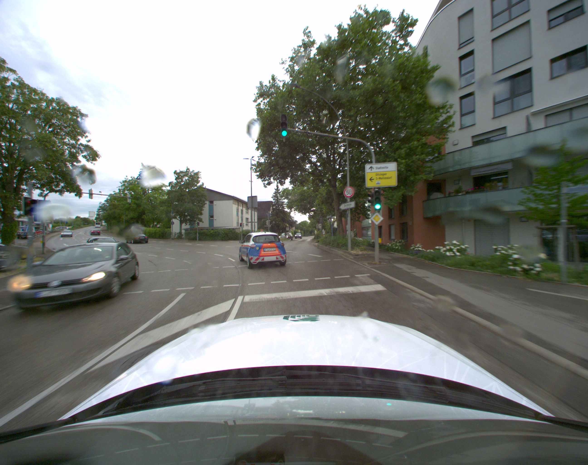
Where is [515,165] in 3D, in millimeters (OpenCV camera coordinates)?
(13363, -3988, 13506)

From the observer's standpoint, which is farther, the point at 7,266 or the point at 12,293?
the point at 7,266

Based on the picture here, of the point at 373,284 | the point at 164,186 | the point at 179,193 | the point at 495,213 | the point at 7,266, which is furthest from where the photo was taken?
the point at 164,186

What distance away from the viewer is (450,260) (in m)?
8.45

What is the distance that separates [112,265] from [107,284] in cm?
56

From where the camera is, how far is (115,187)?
5909 centimetres

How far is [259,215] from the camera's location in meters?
66.5

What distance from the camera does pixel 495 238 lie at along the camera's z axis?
572 inches

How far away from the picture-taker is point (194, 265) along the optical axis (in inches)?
424

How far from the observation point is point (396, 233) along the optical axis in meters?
21.8

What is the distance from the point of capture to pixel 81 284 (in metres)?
5.43

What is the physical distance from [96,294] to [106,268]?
0.73 meters

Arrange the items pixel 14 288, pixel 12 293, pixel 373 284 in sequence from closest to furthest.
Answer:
1. pixel 373 284
2. pixel 12 293
3. pixel 14 288

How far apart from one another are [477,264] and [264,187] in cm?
1327

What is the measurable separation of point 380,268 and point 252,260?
4.92m

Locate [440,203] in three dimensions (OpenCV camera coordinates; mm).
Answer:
(9832, -1886, 15211)

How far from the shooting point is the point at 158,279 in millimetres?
7788

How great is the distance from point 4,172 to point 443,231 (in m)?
36.9

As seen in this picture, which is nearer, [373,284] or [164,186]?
[373,284]

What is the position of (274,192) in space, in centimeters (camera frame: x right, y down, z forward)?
(-694, -1112, 6479)

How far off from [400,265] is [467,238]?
1060 cm

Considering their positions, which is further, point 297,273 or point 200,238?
point 200,238

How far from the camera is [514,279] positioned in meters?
6.23
